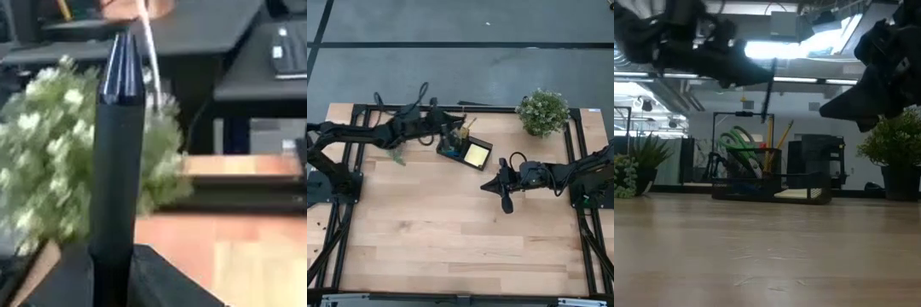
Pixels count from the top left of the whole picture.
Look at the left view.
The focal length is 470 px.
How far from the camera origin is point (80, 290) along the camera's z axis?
3.01 inches

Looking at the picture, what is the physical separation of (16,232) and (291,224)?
32.3cm

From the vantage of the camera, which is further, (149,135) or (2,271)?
(2,271)

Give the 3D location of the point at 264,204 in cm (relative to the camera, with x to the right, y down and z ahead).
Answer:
(12.5, 6.1, 57.6)

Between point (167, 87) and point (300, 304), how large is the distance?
49.7cm

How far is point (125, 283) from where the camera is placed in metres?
0.10

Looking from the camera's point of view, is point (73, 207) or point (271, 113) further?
point (271, 113)

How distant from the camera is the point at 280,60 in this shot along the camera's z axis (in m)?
0.89

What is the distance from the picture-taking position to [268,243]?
20.67 inches

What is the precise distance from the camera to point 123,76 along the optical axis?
0.09 m

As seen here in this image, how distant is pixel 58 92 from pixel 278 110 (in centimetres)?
49.7

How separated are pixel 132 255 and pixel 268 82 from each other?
0.78 m

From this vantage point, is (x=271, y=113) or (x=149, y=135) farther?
(x=271, y=113)

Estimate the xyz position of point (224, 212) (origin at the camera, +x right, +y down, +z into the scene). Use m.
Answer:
(0.083, 0.071, 0.587)

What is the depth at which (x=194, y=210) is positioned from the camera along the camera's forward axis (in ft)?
1.95

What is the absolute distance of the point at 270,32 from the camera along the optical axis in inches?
42.48

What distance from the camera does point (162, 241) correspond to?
1.768 ft

